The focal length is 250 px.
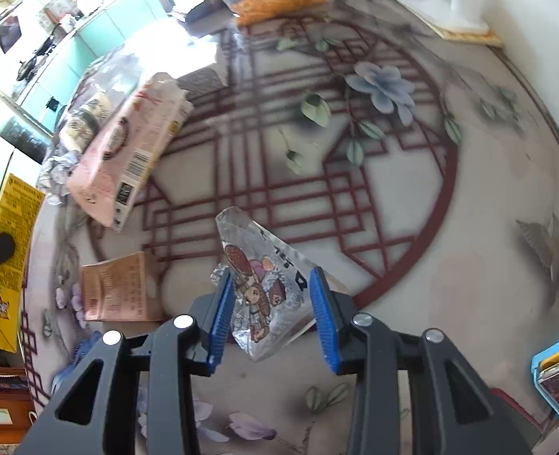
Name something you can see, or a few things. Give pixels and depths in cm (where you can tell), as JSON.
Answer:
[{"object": "small brown box", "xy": [118, 293], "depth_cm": 16.9}, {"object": "clear plastic wrapper", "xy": [263, 285]}]

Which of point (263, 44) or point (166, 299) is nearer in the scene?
point (166, 299)

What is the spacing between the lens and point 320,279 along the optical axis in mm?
109

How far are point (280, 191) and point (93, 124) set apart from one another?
0.31m

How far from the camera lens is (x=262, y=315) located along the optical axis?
0.12 metres

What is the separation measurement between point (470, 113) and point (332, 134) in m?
0.16

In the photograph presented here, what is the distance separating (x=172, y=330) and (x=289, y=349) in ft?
0.35

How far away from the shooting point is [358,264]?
16.3 cm

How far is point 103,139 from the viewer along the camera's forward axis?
18.1 cm

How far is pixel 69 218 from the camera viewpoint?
0.24m

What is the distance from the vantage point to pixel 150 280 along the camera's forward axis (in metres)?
0.17

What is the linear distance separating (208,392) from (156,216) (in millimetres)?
160

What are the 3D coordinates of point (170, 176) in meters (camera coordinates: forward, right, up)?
(0.217, -0.104, 0.048)

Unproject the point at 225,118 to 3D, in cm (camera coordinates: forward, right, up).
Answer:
(22.5, -5.4, 10.8)

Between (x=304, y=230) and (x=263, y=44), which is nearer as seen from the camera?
(x=304, y=230)

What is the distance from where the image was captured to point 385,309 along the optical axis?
0.493ft

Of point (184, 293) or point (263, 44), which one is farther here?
point (263, 44)

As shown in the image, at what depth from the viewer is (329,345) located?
76mm
